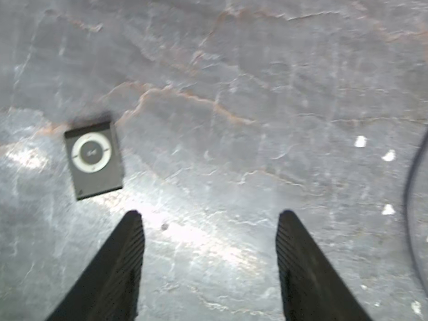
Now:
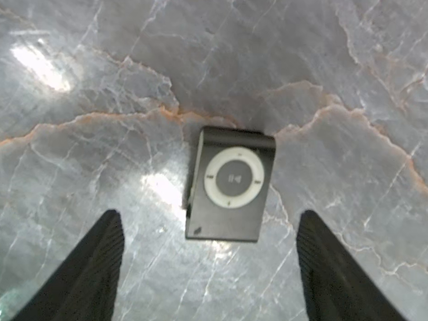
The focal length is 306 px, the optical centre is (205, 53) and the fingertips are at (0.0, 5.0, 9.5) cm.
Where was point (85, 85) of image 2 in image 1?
out of view
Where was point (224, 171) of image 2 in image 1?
[83, 150]
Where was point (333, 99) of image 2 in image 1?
[148, 86]
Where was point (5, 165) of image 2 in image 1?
out of view
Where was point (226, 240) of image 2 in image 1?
[102, 192]
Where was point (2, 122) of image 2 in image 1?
out of view
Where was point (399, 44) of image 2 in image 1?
[176, 40]
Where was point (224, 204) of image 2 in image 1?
[90, 170]
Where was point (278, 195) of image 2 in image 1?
[137, 157]
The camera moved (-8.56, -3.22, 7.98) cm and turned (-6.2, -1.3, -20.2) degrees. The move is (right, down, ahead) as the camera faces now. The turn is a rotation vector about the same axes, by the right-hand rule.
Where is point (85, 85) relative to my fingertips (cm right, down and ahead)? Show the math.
In image 1: out of view, so can't triangulate
Depth by eye ≈ 10.5 cm
Right of the camera = (x - centre x) · depth / focal length = (85 - 205) · 10.5 / 306 = -4.1 cm
Down from the camera = (y - centre y) · depth / focal length = (85 - 53) · 10.5 / 306 = 1.1 cm
From the fingertips = (right, down, depth) - fingertips = (-4.1, 1.1, 10.5) - (0.0, 5.0, 9.5) = (-4.1, -3.9, 1.0) cm
Between the fingers? no
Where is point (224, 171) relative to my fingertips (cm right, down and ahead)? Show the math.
In image 1: (83, 150)
Lens distortion: small
With the camera's turn undone = (83, 150) rotated by (6.2, 1.3, 20.2) degrees = (74, 70)
Disparity in x = 74 - 224 = -150 px
Pixels from centre = 74 - 205 = -131 px
Depth = (focal length · move right - pixels from centre · move ahead) / disparity = (306 · (-8.56) - (-131) · 7.98) / (-150) = (-2619.36 - (-1045.38)) / (-150) = -1573.98 / (-150) = 10.5 cm
Right of the camera ≈ 0.6 cm
Down from the camera ≈ 3.8 cm
From the fingertips = (right, down, depth) - fingertips = (0.6, 3.8, 10.5) - (0.0, 5.0, 9.5) = (0.6, -1.2, 1.0) cm
Between the fingers? maybe
